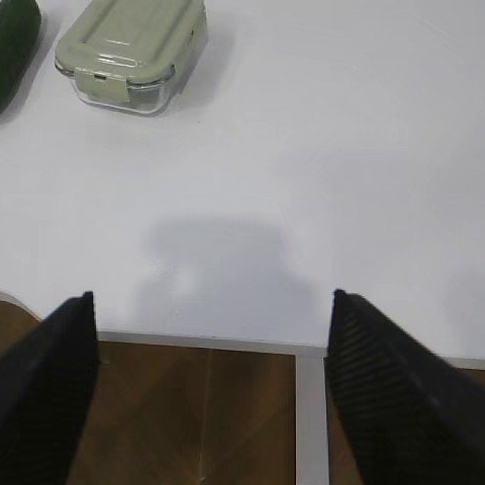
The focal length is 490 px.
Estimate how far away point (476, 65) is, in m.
0.477
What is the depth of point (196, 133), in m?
0.430
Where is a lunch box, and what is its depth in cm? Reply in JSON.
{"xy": [131, 52], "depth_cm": 40.4}
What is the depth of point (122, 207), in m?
0.384
